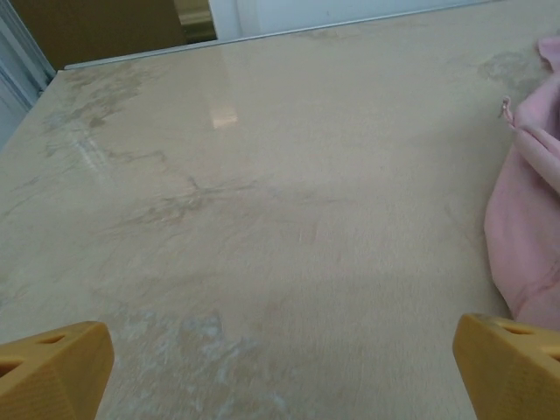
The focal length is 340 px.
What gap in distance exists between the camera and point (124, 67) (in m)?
0.40

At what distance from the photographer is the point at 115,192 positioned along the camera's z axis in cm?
25.6

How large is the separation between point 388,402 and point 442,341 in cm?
3.8

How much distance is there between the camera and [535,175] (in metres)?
0.17

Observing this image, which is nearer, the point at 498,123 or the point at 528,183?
the point at 528,183

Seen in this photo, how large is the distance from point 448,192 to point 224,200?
0.15 meters

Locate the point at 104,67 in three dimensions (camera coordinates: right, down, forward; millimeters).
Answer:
(-204, -168, 403)

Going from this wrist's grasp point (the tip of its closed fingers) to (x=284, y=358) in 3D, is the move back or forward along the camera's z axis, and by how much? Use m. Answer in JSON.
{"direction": "forward", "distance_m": 0.071}

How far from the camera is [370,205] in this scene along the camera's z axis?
218 millimetres

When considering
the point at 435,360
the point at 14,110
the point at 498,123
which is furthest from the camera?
the point at 14,110

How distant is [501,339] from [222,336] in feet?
0.43

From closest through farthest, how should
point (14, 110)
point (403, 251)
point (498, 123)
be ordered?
point (403, 251) → point (498, 123) → point (14, 110)

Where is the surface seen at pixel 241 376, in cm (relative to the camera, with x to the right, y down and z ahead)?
(-1.7, 7.9, 16.1)

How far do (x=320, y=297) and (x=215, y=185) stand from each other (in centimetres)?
11.4

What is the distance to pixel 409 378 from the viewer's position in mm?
152

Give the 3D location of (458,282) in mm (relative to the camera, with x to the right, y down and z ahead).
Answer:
(94, 38, 177)

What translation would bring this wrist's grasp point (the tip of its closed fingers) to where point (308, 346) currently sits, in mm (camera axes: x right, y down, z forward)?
(13, 32, 73)

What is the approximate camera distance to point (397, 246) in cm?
19.6

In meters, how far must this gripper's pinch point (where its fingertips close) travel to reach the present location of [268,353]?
0.08

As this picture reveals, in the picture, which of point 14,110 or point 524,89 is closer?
point 524,89

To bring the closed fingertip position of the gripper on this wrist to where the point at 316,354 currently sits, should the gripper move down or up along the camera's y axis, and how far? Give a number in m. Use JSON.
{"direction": "down", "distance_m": 0.035}

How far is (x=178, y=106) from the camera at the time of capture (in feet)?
1.07

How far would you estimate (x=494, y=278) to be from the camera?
0.17 meters

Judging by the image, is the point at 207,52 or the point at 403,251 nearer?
the point at 403,251

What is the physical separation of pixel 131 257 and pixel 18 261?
80 mm

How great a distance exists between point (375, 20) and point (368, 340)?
0.37 m

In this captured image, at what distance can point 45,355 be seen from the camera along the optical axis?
0.237 feet
